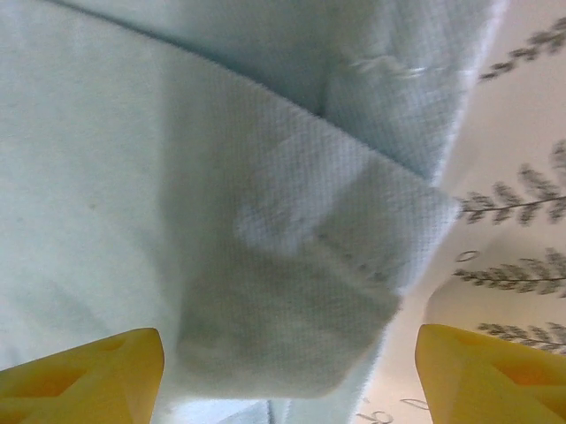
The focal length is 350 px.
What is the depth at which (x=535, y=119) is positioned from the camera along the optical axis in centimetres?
6.4

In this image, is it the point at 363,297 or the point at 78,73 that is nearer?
the point at 363,297

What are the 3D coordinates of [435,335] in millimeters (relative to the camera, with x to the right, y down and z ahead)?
(36, 30, 83)

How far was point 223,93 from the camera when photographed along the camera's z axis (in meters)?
0.084

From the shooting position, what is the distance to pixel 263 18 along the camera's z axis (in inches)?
2.89

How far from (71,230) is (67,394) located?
108mm

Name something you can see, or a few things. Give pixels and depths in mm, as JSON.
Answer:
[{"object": "trousers", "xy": [301, 291], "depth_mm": 88}]

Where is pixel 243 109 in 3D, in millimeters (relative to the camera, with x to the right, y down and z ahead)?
(-10, -24, 81)

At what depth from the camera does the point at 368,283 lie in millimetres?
82

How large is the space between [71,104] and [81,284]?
3.87 inches

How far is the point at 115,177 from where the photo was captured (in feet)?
0.395

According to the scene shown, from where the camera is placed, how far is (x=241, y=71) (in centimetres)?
8.1

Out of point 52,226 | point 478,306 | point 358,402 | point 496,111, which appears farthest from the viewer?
point 52,226

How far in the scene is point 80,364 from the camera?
0.235ft

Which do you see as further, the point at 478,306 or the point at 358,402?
the point at 358,402

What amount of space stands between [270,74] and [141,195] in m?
0.066

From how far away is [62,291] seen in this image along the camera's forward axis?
0.605 ft
